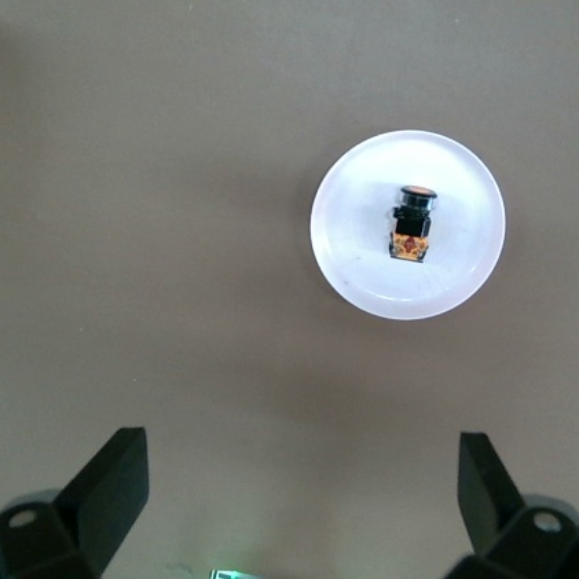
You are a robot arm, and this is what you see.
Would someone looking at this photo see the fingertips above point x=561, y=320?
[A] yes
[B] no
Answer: B
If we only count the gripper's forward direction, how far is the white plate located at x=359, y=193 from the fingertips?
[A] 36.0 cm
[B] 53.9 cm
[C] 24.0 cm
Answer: A
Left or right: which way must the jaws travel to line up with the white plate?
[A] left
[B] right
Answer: B
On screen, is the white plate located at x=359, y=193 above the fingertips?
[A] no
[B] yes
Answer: B
